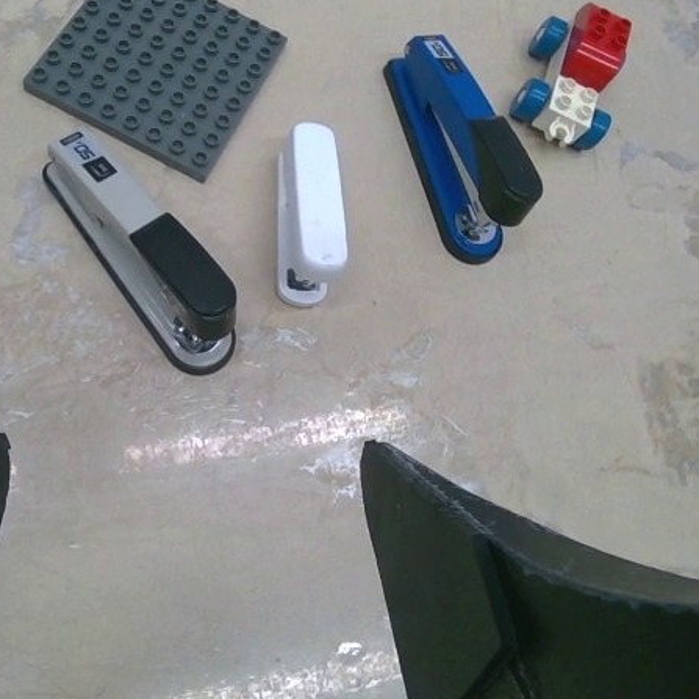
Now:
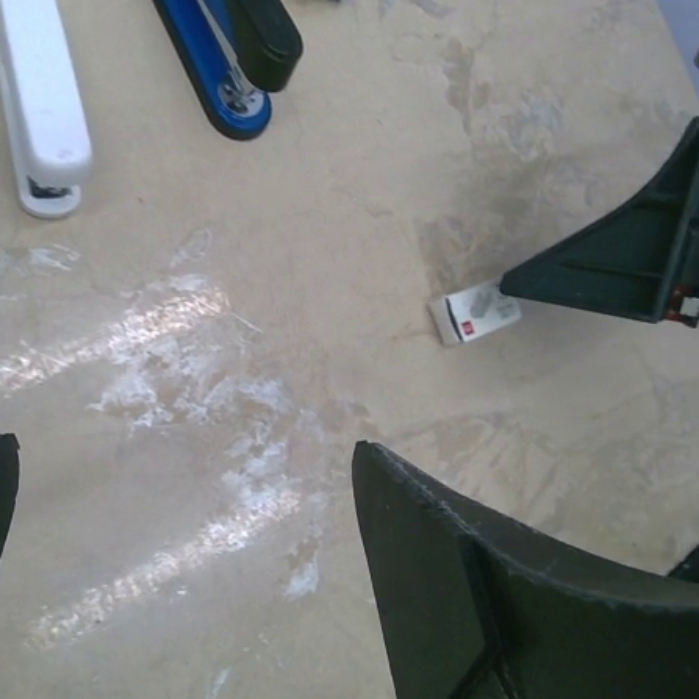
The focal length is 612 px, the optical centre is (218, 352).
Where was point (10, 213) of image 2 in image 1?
[267, 298]
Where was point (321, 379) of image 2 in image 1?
[519, 492]
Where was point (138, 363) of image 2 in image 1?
[350, 440]
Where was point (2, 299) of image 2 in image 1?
[249, 364]
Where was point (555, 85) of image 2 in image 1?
out of view
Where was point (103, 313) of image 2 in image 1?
[328, 391]
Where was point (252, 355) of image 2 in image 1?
[454, 455]
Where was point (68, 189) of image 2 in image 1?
[317, 285]
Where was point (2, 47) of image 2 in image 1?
[287, 172]
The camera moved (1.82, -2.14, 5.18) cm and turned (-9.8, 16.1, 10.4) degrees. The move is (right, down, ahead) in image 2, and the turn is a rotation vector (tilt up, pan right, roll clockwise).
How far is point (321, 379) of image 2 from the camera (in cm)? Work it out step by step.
In image 1: (519, 492)
Lens distortion: small
Corrected for the turn = (519, 492) rotated by (9.8, -16.1, -10.4) degrees = (333, 342)
Disparity in y = 342 - 379 = -37 px
Pixels from centre = 342 - 352 = -10 px
Depth = (focal length * move down - pixels from centre * move ahead) / disparity = (612 * (-2.14) - (-10) * 5.18) / (-37) = (-1309.68 - (-51.8)) / (-37) = -1257.88 / (-37) = 34.0 cm
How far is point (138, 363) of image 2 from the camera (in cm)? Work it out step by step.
In image 1: (350, 440)
Lens distortion: small
Corrected for the turn = (350, 440) rotated by (9.8, -16.1, -10.4) degrees = (180, 325)
Disparity in x = 180 - 138 = 42 px
Pixels from centre = 180 - 218 = -38 px
Depth = (focal length * move right - pixels from centre * move ahead) / disparity = (612 * 1.82 - (-38) * 5.18) / 42 = (1113.84 - (-196.84)) / 42 = 1310.68 / 42 = 31.2 cm
